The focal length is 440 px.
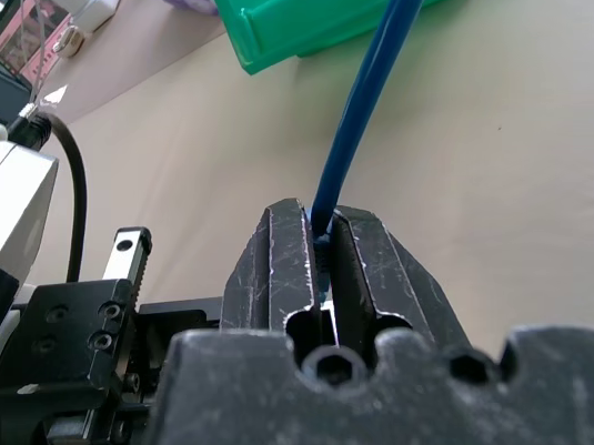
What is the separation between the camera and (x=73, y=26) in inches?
21.83

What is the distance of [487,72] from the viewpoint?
0.167 m

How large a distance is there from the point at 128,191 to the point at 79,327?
8.40 inches

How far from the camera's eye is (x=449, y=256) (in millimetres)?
149

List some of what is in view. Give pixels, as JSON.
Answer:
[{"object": "blue cable", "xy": [372, 74]}]

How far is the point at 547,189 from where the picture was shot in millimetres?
137

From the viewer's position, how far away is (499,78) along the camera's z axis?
0.163m

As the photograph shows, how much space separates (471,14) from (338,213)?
5.51 inches

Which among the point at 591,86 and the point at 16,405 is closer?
the point at 16,405

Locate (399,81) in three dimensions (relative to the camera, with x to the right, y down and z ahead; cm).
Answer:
(4.5, -6.3, 19.4)

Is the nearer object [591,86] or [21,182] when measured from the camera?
[21,182]

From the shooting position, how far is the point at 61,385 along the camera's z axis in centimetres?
9.9

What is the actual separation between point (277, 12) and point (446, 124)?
0.312ft

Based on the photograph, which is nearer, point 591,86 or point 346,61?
point 591,86

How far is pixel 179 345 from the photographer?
0.169 ft

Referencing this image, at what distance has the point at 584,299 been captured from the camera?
4.70 inches

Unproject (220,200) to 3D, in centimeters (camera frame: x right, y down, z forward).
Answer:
(-4.3, -1.2, 24.0)

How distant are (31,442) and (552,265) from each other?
0.145 metres
